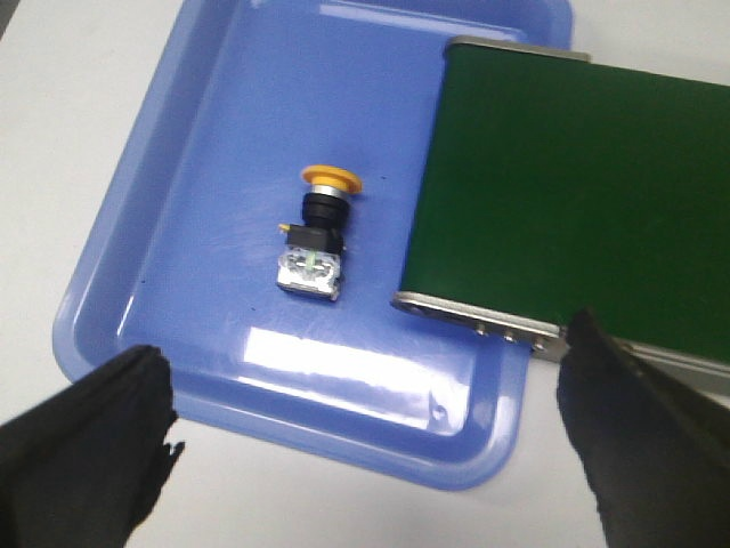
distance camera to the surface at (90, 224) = 37.4cm
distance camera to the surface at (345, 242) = 36.1cm
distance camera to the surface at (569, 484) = 30.7cm
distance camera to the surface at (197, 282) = 35.9cm
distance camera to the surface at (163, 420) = 10.0cm
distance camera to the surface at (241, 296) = 35.4cm
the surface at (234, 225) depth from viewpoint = 37.1cm
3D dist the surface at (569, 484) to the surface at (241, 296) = 21.9cm
